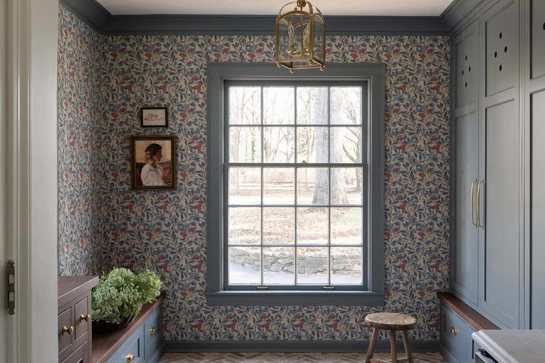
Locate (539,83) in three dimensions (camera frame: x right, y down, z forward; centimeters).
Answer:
(155, -57, 277)

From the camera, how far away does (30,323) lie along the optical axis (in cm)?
129

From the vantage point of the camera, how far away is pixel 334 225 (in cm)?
449

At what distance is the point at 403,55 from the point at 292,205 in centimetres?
168

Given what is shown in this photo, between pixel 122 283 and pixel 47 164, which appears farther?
pixel 122 283

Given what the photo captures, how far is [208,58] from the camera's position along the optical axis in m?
4.41

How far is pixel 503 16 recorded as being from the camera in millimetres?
3291

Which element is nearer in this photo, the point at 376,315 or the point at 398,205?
the point at 376,315

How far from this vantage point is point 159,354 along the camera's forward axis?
424 cm

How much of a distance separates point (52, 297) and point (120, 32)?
3.47 m

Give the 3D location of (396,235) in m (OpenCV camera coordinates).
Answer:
(1.12, 0.49, 4.36)

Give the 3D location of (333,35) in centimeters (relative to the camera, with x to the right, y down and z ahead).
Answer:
(55, -131, 438)

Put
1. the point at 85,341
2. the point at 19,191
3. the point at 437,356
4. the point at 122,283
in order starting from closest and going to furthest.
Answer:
the point at 19,191
the point at 85,341
the point at 122,283
the point at 437,356

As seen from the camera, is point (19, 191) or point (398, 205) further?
point (398, 205)

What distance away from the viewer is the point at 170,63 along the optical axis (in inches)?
174

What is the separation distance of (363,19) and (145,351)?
3328 mm

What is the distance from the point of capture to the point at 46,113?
4.70 feet

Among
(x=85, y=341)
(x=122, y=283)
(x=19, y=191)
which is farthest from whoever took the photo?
(x=122, y=283)

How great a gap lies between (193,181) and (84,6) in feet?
5.35

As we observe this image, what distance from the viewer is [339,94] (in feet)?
14.8

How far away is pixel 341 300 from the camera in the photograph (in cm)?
435

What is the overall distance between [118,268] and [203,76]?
5.93 ft

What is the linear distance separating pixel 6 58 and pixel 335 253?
3.60m
